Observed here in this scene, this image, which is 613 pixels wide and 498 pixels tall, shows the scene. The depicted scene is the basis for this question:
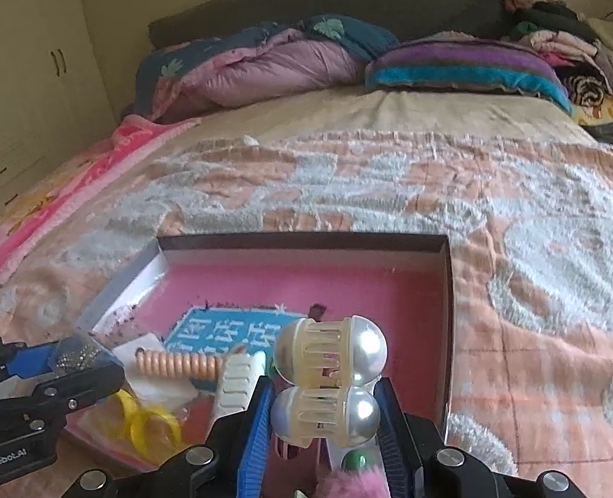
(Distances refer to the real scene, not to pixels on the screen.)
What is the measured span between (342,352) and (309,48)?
4.119 feet

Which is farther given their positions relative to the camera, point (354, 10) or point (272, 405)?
point (354, 10)

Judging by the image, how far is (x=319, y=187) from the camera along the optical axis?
1.580 ft

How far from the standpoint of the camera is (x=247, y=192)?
508mm

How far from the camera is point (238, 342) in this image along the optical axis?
261 millimetres

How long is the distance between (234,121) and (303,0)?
117.2cm

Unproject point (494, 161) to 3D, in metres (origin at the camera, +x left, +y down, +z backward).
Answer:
(-0.278, -0.139, -0.477)

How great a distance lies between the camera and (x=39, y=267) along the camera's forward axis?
47.7 cm

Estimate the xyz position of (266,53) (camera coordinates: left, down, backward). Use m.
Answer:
(0.150, -0.724, -1.182)

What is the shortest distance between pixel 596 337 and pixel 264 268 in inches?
11.53

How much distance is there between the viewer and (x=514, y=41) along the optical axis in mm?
1270

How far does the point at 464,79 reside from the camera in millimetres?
894

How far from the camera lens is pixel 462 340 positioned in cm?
22.3

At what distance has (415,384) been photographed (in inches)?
8.04

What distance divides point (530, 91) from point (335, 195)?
0.83m

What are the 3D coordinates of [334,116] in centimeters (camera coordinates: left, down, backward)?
(-6.5, -32.2, -82.8)

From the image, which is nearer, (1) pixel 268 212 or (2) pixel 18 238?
(1) pixel 268 212

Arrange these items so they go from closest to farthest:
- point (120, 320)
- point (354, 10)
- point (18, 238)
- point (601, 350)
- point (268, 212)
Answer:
point (601, 350) < point (120, 320) < point (268, 212) < point (18, 238) < point (354, 10)

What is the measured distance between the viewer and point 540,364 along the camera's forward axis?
18.8cm

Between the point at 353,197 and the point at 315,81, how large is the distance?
90.6 centimetres

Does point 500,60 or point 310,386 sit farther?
point 500,60

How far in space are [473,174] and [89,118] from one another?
9.445 ft

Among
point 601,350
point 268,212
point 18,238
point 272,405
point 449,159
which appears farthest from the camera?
point 18,238
